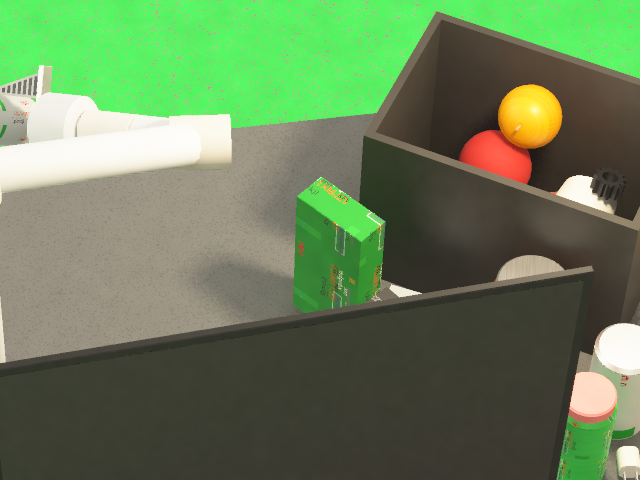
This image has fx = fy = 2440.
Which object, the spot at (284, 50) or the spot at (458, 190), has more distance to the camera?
The spot at (284, 50).
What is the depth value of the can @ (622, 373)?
246 centimetres.
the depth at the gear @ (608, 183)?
256 centimetres.
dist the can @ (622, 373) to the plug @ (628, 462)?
11 centimetres.
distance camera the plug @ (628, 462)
250 centimetres.
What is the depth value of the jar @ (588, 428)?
242 centimetres.
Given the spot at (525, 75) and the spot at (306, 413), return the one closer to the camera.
The spot at (306, 413).
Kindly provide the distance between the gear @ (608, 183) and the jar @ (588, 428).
29 centimetres.
